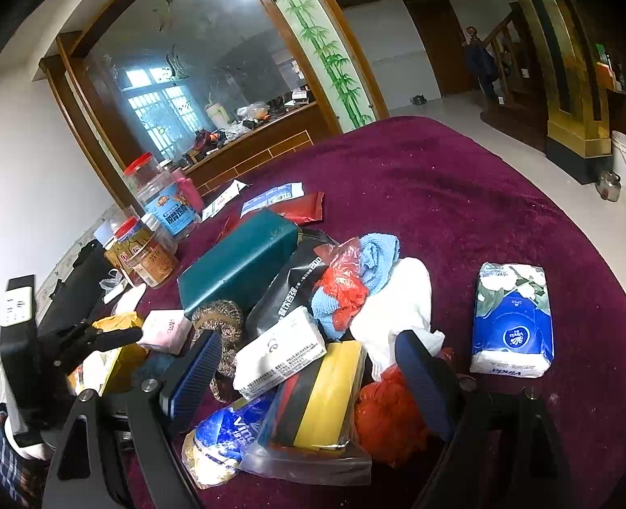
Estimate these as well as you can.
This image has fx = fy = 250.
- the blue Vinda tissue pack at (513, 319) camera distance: 108 mm.
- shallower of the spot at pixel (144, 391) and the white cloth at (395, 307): The spot at pixel (144, 391).
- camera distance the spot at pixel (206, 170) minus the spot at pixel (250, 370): 1063 mm.
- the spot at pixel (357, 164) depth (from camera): 432 mm.
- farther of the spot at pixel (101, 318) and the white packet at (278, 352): The spot at pixel (101, 318).
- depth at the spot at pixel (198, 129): 1252 mm.
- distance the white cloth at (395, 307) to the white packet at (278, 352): 79 mm.
